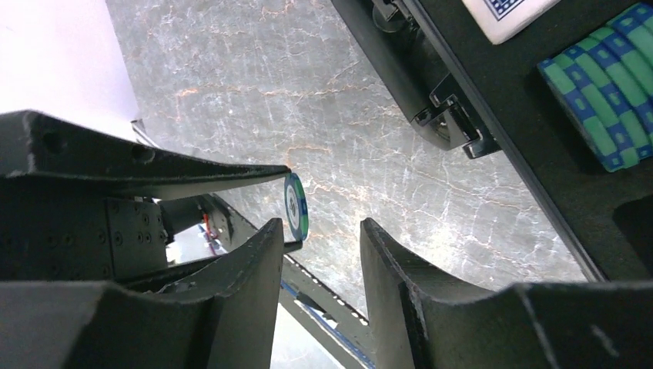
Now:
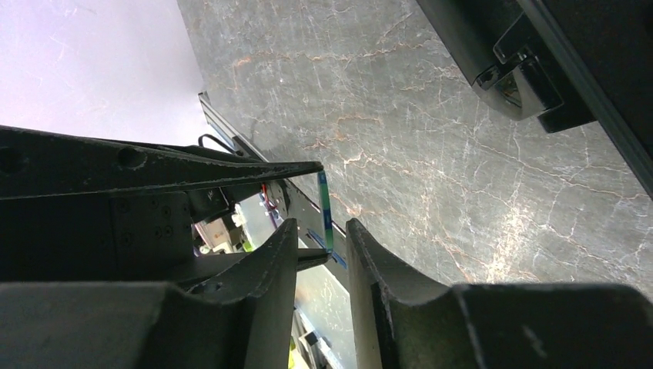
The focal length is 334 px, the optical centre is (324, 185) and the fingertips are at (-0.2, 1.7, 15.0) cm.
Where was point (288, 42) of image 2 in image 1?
[240, 77]
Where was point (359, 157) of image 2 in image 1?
[309, 184]
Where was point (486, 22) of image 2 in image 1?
[420, 74]
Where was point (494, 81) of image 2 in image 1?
[429, 120]
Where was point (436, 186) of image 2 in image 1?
[380, 208]
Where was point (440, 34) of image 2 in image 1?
[384, 79]
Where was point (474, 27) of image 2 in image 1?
[412, 77]
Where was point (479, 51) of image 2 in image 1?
[416, 96]
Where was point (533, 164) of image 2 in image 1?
[458, 186]
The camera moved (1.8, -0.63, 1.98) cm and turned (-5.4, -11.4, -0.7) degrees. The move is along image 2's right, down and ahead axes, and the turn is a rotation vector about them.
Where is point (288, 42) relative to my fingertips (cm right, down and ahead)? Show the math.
Match in image 1: (240, 77)
Lens distortion: small
Corrected for the turn = (240, 77) rotated by (5.4, 11.4, 0.7) degrees = (308, 44)
Disparity in x = 308 - 288 = 20 px
Pixels from centre = 308 - 324 = -16 px
Depth = (focal length × move right - pixels from centre × move ahead) / disparity = (334 × 1.8 - (-16) × 1.98) / 20 = (601.2 - (-31.68)) / 20 = 632.88 / 20 = 31.6 cm
Right of the camera = (x - centre x) × depth / focal length = (288 - 324) × 31.6 / 334 = -3.4 cm
Down from the camera = (y - centre y) × depth / focal length = (42 - 185) × 31.6 / 334 = -13.5 cm
Offset = (right, down, depth) - fingertips = (-3.4, -13.5, 31.6) - (-0.2, 1.7, 15.0) = (-3.2, -15.2, 16.6) cm
If I closed now, would that point be between the fingertips? no
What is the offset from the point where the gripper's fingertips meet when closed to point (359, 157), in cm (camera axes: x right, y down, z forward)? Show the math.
Match in image 1: (309, 184)
Lens distortion: small
Corrected for the turn = (309, 184) rotated by (5.4, 11.4, 0.7) degrees = (376, 152)
Disparity in x = 376 - 359 = 17 px
Pixels from centre = 376 - 324 = 52 px
Depth = (focal length × move right - pixels from centre × move ahead) / disparity = (334 × 1.8 - 52 × 1.98) / 17 = (601.2 - 102.96) / 17 = 498.24 / 17 = 29.3 cm
Right of the camera = (x - centre x) × depth / focal length = (359 - 324) × 29.3 / 334 = 3.1 cm
Down from the camera = (y - centre y) × depth / focal length = (157 - 185) × 29.3 / 334 = -2.5 cm
Offset = (right, down, depth) - fingertips = (3.1, -2.5, 29.3) - (-0.2, 1.7, 15.0) = (3.3, -4.2, 14.3) cm
If I closed now, would that point be between the fingertips? no
